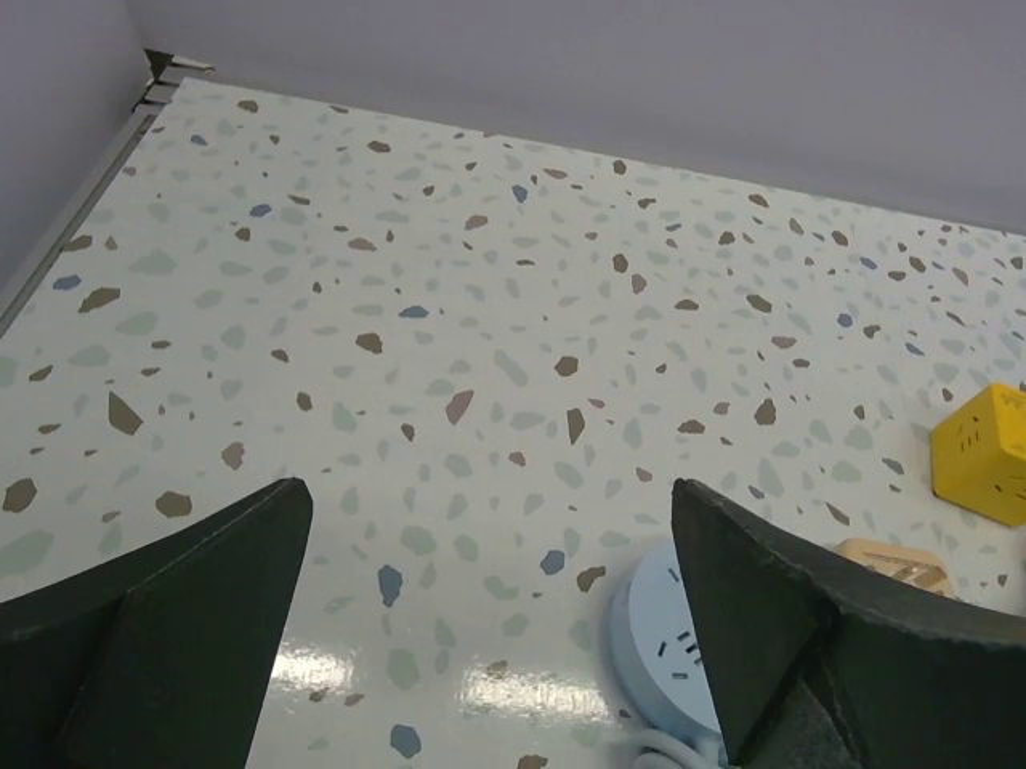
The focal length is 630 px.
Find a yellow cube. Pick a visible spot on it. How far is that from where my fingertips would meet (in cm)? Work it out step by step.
Where the fingertips would meet: at (488, 493), depth: about 14.8 cm
Yellow cube: at (978, 447), depth: about 38.3 cm
Forward = object depth - fingertip depth = 38.3 - 14.8 = 23.5 cm
Right of the fingertips: about 29.0 cm
Down from the fingertips: about 1.2 cm
Distance = sqrt(forward^2 + right^2 + down^2) = sqrt(23.5^2 + 29.0^2 + 1.2^2) = 37.3 cm
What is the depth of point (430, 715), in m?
0.296
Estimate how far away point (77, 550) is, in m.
0.311
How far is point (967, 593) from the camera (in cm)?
37.6
